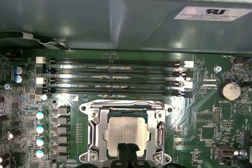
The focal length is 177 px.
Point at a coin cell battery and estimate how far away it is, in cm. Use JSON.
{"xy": [230, 90], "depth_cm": 19.0}
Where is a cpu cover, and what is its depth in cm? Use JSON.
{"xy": [105, 126], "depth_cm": 18.7}
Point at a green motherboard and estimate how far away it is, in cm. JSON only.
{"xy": [206, 126], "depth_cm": 19.7}
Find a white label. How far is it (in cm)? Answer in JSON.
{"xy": [208, 13], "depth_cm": 8.1}
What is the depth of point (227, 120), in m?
0.197
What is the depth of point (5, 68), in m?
0.189
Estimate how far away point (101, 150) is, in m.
0.189
